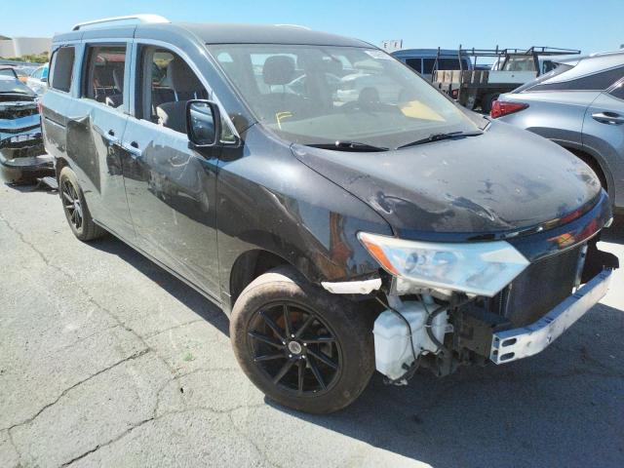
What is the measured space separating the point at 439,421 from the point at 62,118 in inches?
158

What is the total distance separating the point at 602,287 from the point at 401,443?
1306 mm

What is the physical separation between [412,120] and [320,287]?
1.34 metres

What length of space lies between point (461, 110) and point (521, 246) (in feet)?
5.62

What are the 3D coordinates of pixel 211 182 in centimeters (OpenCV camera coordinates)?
(-53, -27, 268)

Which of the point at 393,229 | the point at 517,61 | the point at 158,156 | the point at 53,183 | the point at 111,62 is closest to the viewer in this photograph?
the point at 393,229

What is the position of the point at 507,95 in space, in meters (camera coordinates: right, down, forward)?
(2.10, -1.49, 5.45)

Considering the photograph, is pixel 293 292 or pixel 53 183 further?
pixel 53 183

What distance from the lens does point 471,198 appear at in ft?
7.00

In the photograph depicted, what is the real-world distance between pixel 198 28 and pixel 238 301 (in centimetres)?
169

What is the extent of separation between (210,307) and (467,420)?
1973 mm

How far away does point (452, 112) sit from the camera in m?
3.38

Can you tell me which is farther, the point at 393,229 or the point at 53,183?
the point at 53,183

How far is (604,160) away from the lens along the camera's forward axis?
184 inches

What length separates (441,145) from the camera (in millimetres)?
2697

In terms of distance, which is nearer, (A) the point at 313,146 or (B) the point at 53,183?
(A) the point at 313,146

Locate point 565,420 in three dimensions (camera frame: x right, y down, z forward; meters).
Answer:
(1.29, 0.95, 2.58)

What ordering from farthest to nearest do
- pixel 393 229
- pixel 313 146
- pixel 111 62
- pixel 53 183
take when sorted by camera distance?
pixel 53 183 > pixel 111 62 > pixel 313 146 > pixel 393 229

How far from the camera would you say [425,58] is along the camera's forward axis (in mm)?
17594

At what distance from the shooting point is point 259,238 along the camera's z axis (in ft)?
8.06

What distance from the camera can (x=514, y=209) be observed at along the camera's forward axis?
213cm

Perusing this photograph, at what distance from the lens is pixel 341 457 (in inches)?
93.0

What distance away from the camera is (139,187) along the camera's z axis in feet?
11.0
